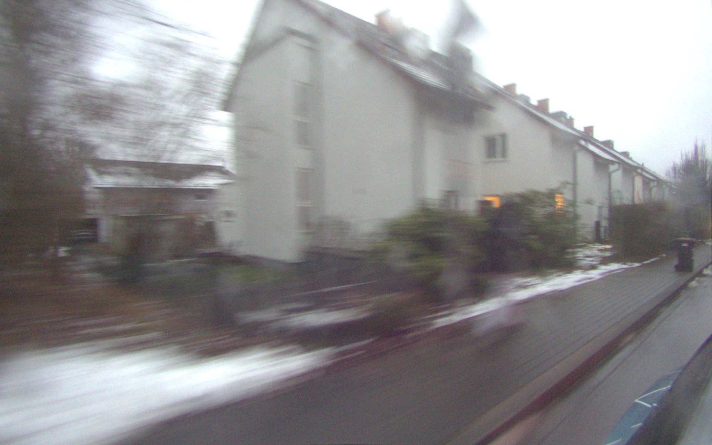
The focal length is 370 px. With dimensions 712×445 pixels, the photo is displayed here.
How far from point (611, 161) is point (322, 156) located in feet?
58.4

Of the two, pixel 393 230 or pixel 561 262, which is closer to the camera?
pixel 393 230

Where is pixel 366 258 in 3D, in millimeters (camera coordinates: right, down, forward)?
(268, 704, 6689)

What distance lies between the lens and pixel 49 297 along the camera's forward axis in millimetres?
6932

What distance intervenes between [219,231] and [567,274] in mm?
15979

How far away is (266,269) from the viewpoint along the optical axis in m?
12.0

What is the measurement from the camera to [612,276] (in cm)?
874

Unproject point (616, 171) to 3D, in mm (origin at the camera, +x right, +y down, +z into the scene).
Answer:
(17642, -3023, 24515)

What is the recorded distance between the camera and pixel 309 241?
10.1 metres

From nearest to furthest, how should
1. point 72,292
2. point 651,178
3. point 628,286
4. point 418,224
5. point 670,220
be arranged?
point 418,224 → point 628,286 → point 72,292 → point 670,220 → point 651,178

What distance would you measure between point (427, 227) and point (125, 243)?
9670 mm

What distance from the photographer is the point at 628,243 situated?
12.4 meters

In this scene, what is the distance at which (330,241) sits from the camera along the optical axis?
35.3 feet

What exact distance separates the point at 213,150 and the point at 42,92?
6906mm

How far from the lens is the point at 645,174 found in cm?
2843

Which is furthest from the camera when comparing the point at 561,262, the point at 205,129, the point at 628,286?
the point at 205,129

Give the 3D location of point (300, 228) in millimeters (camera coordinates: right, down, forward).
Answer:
(-1653, 317, 12091)

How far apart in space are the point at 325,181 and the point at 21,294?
8085mm

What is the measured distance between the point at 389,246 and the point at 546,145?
1310 centimetres

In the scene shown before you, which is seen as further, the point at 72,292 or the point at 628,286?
the point at 72,292

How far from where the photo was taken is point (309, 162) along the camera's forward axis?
1240 centimetres

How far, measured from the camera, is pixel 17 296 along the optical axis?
6.06m

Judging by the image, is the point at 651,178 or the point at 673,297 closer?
the point at 673,297
